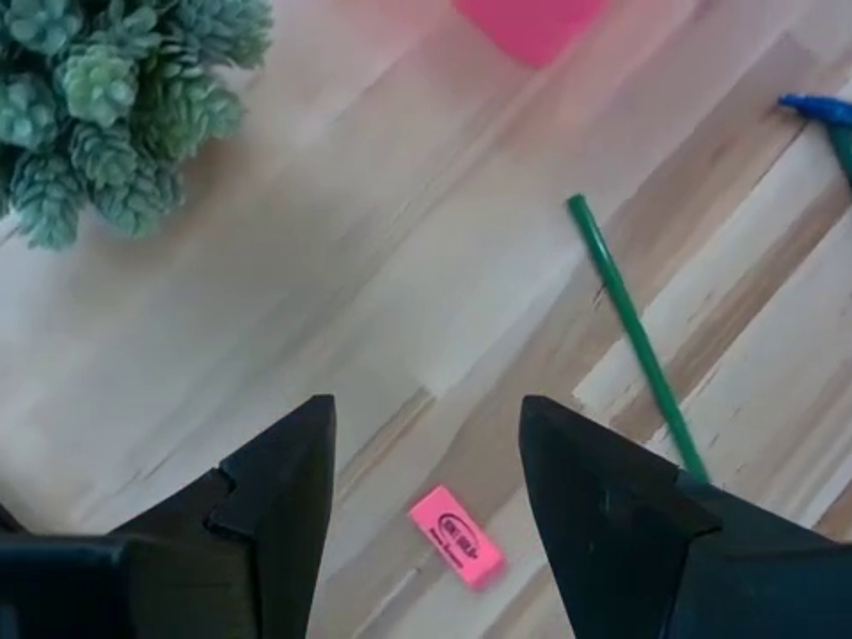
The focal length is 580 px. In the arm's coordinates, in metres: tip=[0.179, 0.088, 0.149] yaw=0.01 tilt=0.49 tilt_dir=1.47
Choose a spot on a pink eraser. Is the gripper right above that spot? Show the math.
Pink eraser: pixel (455, 536)
Where the gripper would land: (388, 412)
Error right in the picture: about 0.031 m
Error up in the picture: about -0.058 m
Picture right, in the arm's axes = (cos(yaw), sin(yaw)) = (cos(0.01), sin(0.01)) = (1.000, 0.010)
Picture up, in the arm's axes = (-sin(yaw), cos(yaw)) = (-0.010, 1.000)
Move = error right * picture right + error up * picture up = 0.031 * (1.000, 0.010) + (-0.058) * (-0.010, 1.000) = (0.032, -0.058) m
New position = tip + move = (0.179, 0.088) + (0.032, -0.058) = (0.211, 0.030) m
Distance to move = sqrt(0.032^2 + (-0.058)^2) = 0.066 m
Lined up (within 0.02 m)? 0.066 >= 0.02, so no
